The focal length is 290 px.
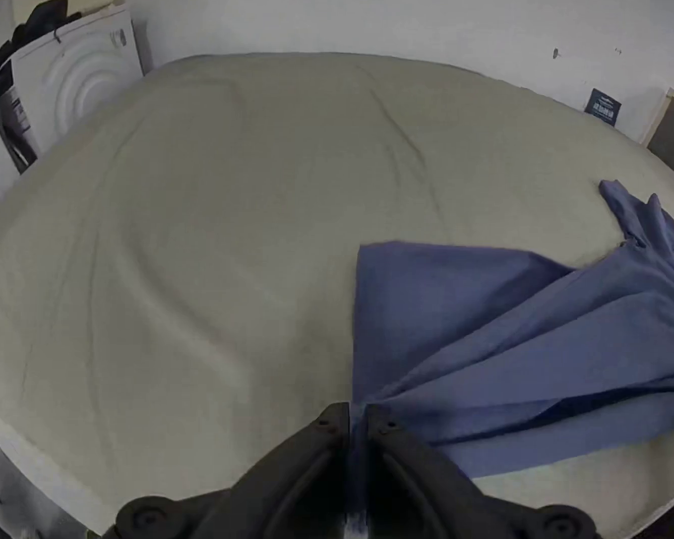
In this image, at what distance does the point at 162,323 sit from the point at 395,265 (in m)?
0.18

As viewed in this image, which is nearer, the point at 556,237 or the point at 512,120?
the point at 556,237

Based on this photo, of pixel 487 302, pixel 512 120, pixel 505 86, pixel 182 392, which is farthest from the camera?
pixel 505 86

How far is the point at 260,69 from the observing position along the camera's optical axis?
23.11 inches

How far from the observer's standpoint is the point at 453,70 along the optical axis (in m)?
0.72

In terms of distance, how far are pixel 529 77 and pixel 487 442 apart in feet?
3.92

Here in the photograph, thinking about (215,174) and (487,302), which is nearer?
(487,302)

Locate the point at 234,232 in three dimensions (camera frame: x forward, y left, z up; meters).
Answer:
(0.234, 0.088, 0.032)

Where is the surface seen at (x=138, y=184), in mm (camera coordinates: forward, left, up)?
(291, 245, 108)

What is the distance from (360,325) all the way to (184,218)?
0.20 metres

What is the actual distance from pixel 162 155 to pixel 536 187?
0.49 meters

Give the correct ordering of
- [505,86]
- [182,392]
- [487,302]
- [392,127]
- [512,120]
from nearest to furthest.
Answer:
[182,392], [487,302], [392,127], [512,120], [505,86]

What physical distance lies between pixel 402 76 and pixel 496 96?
246mm

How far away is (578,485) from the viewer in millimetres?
107

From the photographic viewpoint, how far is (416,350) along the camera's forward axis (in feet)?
0.56

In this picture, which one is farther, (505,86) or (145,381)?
(505,86)

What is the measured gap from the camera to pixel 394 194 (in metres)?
0.26

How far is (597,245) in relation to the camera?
0.781 ft

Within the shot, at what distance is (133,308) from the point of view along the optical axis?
0.19 meters

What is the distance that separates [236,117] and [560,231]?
1.510ft

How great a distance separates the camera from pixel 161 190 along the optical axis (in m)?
0.28

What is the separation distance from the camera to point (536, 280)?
199 mm

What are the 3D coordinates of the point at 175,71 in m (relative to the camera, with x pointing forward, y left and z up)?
(0.680, 0.521, 0.630)
